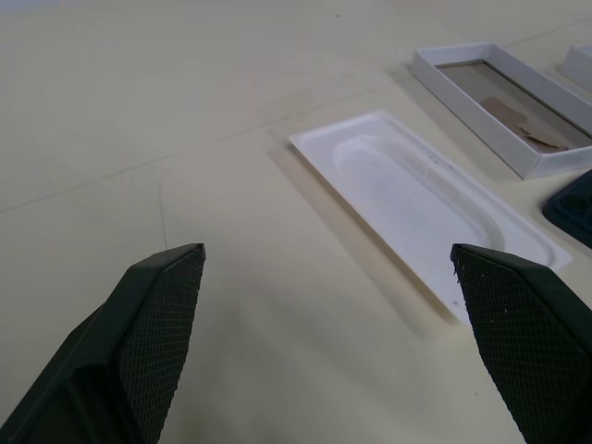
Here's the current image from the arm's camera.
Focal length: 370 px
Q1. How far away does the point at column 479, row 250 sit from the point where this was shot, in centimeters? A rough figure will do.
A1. 9 cm

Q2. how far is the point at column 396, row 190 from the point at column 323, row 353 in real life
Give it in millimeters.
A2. 119 mm

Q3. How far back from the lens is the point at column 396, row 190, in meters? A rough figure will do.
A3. 0.23 m

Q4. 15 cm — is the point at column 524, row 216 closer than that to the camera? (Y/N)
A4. N

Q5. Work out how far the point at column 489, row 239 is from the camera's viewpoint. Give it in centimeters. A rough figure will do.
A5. 21 cm

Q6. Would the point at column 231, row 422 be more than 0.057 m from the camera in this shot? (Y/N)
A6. Y

